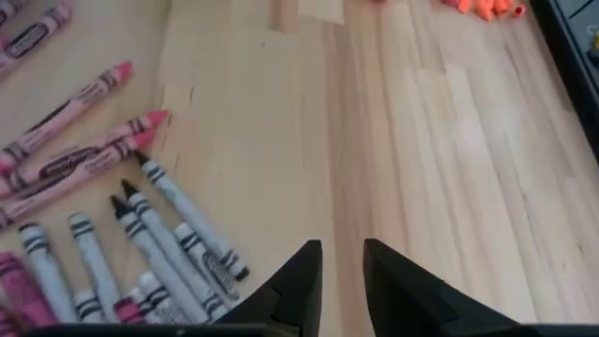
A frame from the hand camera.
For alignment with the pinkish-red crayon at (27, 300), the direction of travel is left.
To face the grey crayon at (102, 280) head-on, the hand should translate 10.7 centimetres to the left and 3.6 centimetres down.
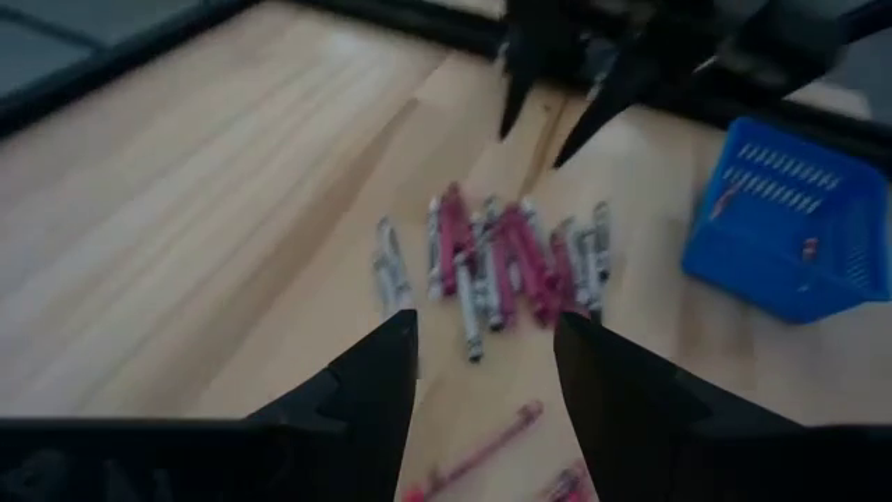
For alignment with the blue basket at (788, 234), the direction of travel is right.
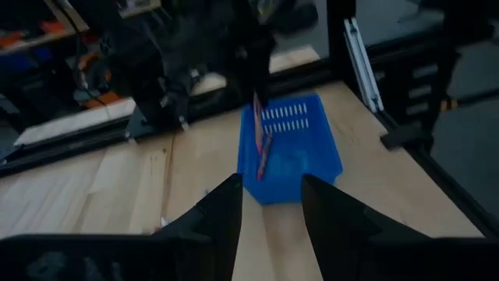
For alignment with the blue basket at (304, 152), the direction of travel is right.
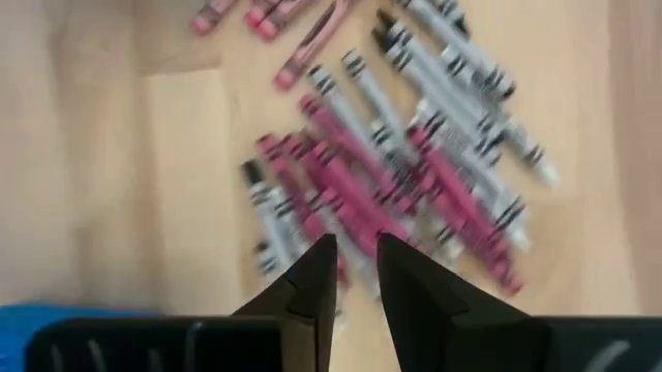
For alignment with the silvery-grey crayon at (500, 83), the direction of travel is right.
